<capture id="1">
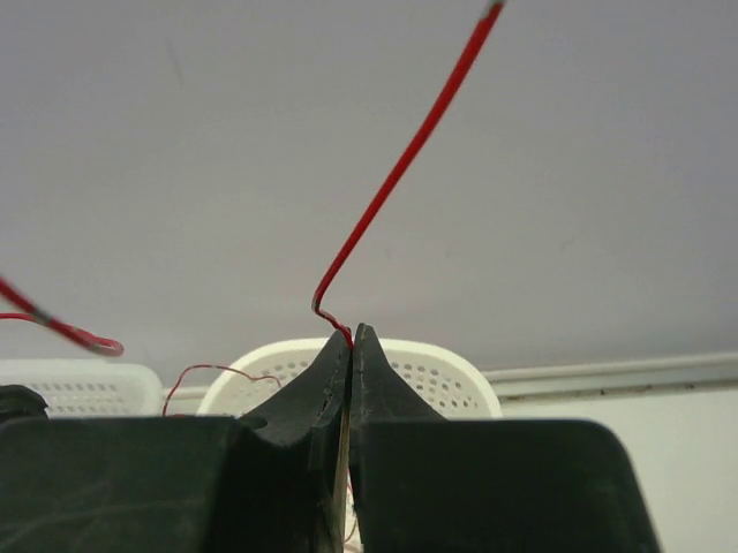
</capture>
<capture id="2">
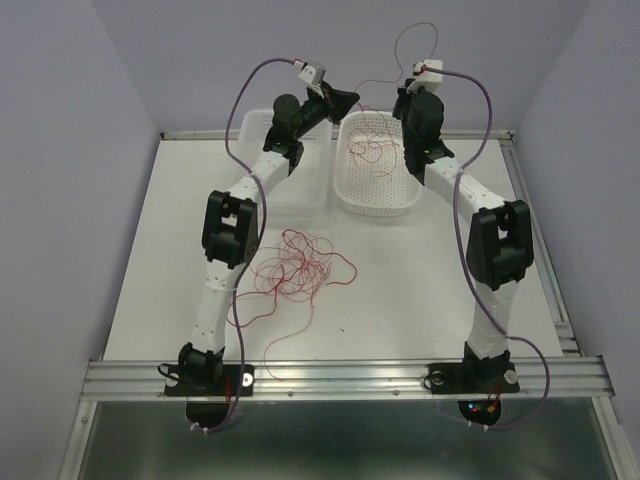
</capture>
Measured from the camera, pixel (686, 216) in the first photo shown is 0.32 m away.
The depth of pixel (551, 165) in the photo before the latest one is 0.29 m.
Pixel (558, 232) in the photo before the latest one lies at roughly 0.33 m from the camera.
